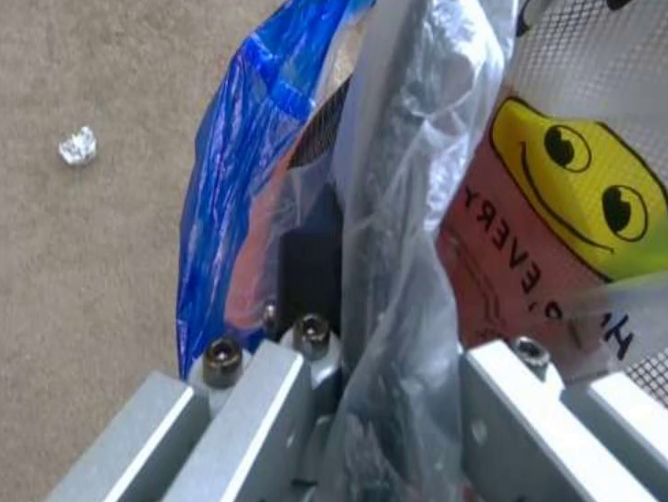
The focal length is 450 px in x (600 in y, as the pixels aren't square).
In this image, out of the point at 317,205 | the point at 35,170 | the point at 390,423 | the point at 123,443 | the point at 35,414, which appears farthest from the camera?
the point at 35,170

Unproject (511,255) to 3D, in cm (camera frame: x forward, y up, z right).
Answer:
(22.4, -0.1, 8.6)

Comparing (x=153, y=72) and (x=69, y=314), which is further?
(x=153, y=72)

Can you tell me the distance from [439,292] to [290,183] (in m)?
0.06

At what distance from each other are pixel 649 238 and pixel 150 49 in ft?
1.56

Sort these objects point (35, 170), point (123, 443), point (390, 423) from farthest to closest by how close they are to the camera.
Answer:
1. point (35, 170)
2. point (390, 423)
3. point (123, 443)

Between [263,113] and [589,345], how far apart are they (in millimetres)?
163

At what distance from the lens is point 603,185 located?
191 mm

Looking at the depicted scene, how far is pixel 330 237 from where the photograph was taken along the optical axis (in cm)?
11.5

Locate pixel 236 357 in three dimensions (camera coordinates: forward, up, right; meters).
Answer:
(0.092, -0.016, -0.020)

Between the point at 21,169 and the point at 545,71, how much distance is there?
426 millimetres

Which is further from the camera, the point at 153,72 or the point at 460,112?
the point at 153,72

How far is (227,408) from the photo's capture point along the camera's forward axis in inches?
3.06

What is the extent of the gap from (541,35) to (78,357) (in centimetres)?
38.9

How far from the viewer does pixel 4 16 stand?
1.340ft

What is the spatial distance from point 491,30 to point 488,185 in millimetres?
138

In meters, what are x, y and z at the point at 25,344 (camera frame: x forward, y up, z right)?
(0.358, -0.059, -0.260)

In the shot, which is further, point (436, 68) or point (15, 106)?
point (15, 106)

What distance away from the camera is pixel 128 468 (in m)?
0.07

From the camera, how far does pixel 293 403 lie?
3.34 inches

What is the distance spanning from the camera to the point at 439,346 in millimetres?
91

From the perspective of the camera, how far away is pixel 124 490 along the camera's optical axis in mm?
66

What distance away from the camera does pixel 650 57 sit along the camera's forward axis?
0.512 feet
